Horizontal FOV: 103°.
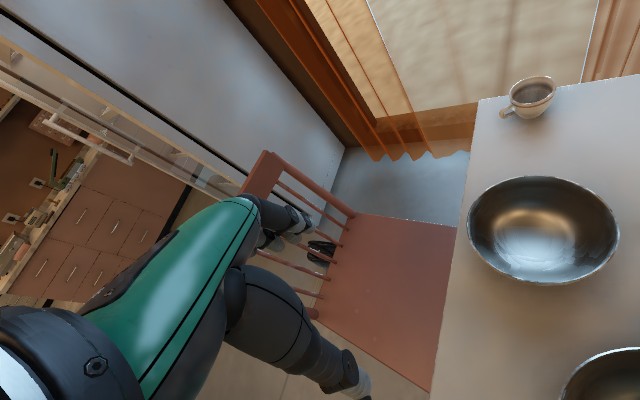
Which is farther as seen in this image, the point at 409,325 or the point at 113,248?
the point at 113,248

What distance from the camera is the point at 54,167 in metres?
2.301

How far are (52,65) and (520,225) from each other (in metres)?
1.139

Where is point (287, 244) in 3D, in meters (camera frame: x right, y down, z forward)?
(-0.218, 0.299, 1.707)

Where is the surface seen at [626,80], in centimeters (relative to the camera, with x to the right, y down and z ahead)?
(48.6, -18.9, 40.3)

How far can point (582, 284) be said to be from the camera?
331 millimetres

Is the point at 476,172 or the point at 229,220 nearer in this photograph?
the point at 229,220

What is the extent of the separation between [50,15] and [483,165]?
1.119 meters

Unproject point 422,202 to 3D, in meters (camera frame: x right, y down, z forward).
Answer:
(0.526, 0.013, 1.304)

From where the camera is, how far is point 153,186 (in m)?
2.588

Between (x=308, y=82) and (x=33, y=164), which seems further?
(x=33, y=164)

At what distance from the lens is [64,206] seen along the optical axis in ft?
6.868

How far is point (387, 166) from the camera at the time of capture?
1.529 meters

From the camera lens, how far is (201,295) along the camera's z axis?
77mm

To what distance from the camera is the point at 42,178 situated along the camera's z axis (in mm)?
2395

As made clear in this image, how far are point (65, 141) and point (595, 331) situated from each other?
3.484 meters

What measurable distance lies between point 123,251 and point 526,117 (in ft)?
10.029

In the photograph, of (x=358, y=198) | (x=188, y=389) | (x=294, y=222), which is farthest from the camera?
(x=358, y=198)

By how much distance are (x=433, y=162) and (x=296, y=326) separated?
1434 millimetres

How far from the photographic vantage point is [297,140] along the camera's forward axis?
140.1 cm

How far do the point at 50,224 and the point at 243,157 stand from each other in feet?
6.755

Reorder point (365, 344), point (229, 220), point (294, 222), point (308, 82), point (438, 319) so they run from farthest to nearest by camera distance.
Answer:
point (308, 82) → point (365, 344) → point (438, 319) → point (294, 222) → point (229, 220)

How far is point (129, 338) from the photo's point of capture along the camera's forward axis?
62mm
